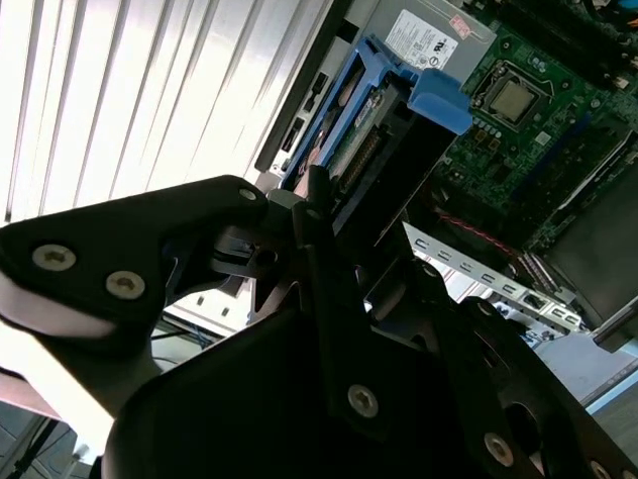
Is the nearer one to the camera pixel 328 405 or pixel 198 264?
pixel 328 405

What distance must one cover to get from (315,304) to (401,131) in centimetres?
6.4

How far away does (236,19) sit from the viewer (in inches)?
15.55

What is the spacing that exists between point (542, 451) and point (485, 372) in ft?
0.075

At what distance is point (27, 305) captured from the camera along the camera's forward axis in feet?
0.210

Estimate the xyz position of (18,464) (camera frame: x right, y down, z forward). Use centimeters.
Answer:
(-76.2, 57.0, 100.8)

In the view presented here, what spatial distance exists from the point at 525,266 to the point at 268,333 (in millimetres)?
417

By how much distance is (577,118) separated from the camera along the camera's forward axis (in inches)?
15.96

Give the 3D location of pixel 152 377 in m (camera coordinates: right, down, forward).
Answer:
(-0.029, 0.024, 0.069)

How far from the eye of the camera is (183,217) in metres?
0.091

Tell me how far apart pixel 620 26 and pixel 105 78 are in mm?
512

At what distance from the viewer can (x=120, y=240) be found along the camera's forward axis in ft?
0.255

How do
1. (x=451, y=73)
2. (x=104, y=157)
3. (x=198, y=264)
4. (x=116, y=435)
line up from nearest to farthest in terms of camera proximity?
(x=116, y=435) < (x=198, y=264) < (x=451, y=73) < (x=104, y=157)

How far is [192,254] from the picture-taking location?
9.9 centimetres

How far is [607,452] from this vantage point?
0.086m

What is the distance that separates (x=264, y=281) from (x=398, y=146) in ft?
0.186

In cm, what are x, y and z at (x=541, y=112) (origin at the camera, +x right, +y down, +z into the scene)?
(22.8, -13.0, 40.5)

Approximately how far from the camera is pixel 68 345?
6.7 cm

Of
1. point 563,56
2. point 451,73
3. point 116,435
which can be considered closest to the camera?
point 116,435

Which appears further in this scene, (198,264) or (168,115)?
(168,115)

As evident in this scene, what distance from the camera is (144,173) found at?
1.601 feet

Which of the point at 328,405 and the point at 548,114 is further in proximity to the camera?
the point at 548,114

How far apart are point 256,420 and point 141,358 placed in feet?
0.080
